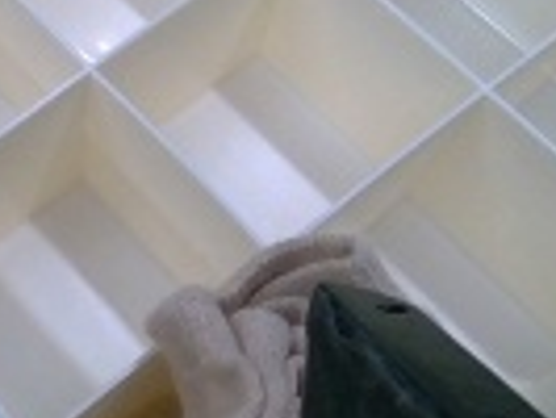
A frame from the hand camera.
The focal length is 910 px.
Input: Please tell me the depth of pixel (165, 206) as seen from the camera.
Output: Approx. 208 millimeters
Input: For my depth test, please say which of pixel (181, 135) and pixel (123, 48) is the farther object.
Output: Pixel (181, 135)
Input: Estimate the distance from the camera to pixel (265, 135).
Output: Approx. 251 millimeters
Input: From the camera, how far is pixel (102, 286)?
Output: Approx. 222 millimeters
